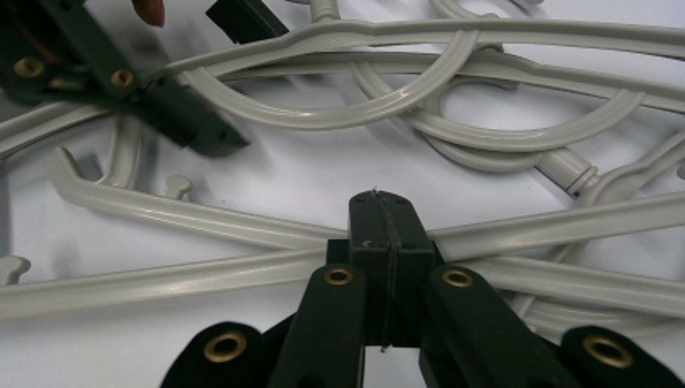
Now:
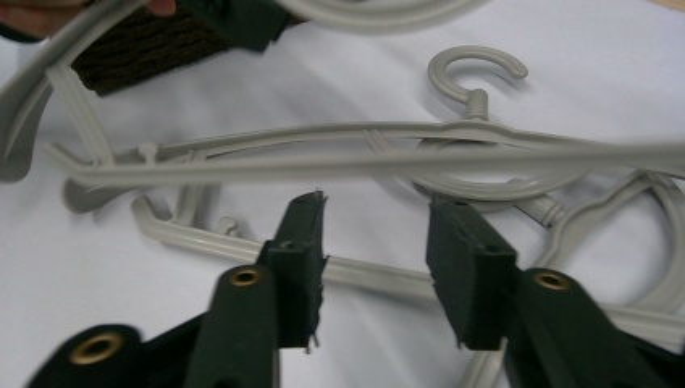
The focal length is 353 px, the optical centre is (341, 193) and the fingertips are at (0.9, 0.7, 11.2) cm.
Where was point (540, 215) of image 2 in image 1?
[566, 181]
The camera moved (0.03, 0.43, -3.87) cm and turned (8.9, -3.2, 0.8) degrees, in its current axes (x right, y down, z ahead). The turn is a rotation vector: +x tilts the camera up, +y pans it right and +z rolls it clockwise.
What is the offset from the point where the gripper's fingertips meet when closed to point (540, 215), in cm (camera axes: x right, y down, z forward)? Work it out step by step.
Same point in image 1: (566, 181)
Lens distortion: small
Corrected for the turn = (566, 181) rotated by (-8.9, 3.2, -0.8) degrees = (597, 233)
Parallax in x = 597 - 540 = 57 px
Pixels from centre = 597 - 341 = 256 px
Depth = (focal length × move right - pixels from centre × move ahead) / parallax = (353 × 0.03 - 256 × (-3.87)) / 57 = (10.59 - (-990.72)) / 57 = 1001.31 / 57 = 17.6 cm
Right of the camera = (x - centre x) × depth / focal length = (540 - 341) × 17.6 / 353 = 9.9 cm
Down from the camera = (y - centre y) × depth / focal length = (215 - 193) × 17.6 / 353 = 1.1 cm
From the fingertips = (right, down, depth) - fingertips = (9.9, 1.1, 17.6) - (0.9, 0.7, 11.2) = (9.0, 0.4, 6.4) cm
Between the fingers? no
